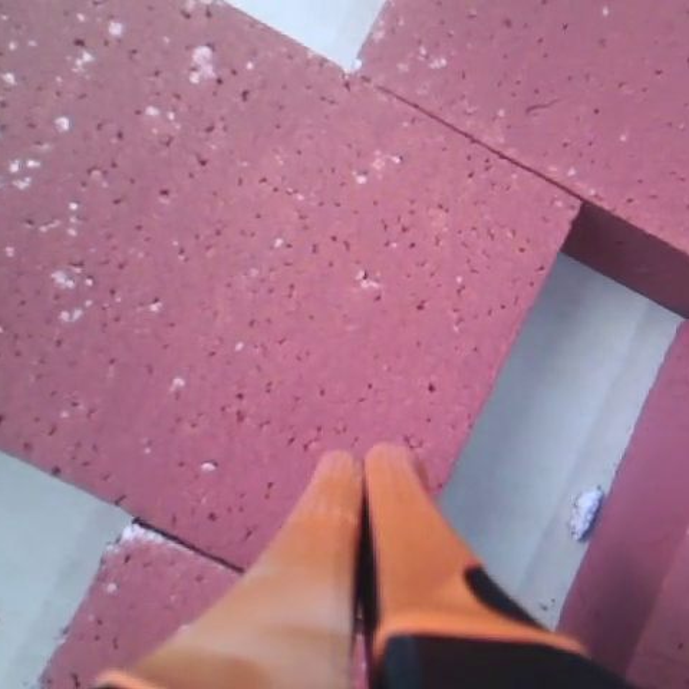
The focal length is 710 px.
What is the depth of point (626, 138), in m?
0.182
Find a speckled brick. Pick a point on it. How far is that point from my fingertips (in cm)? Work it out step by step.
Where the fingertips would meet: pixel (367, 502), depth ≈ 12.0 cm
Speckled brick: pixel (211, 264), depth ≈ 16.8 cm
Forward = object depth - fingertip depth = 16.8 - 12.0 = 4.8 cm
Right of the fingertips ≈ -3.7 cm
Down from the fingertips ≈ -4.4 cm
Distance = sqrt(forward^2 + right^2 + down^2) = sqrt(4.8^2 + (-3.7)^2 + (-4.4)^2) = 7.5 cm
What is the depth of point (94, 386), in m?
0.164
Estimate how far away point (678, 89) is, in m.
0.185
